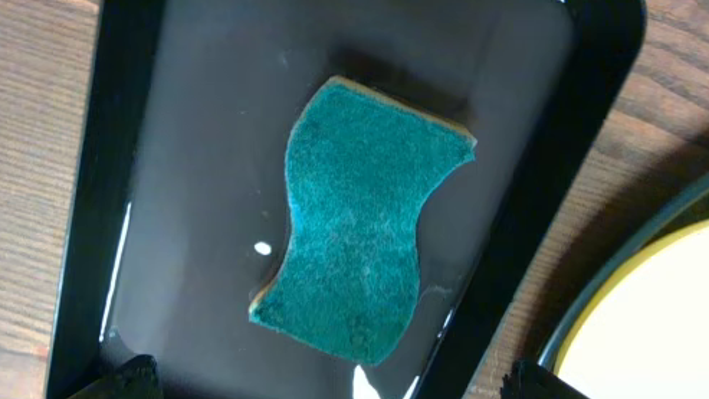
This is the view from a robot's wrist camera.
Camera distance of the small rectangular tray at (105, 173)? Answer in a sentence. The range from the camera to the small rectangular tray at (105, 173) is 20.3 centimetres.
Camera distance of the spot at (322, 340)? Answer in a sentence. The range from the camera to the spot at (322, 340) is 21.5 centimetres.
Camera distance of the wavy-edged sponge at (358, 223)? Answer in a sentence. The range from the camera to the wavy-edged sponge at (358, 223) is 20.1 centimetres.
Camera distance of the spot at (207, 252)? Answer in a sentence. The range from the camera to the spot at (207, 252) is 23.3 centimetres.
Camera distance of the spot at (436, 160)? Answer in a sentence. The range from the camera to the spot at (436, 160) is 19.4 centimetres.
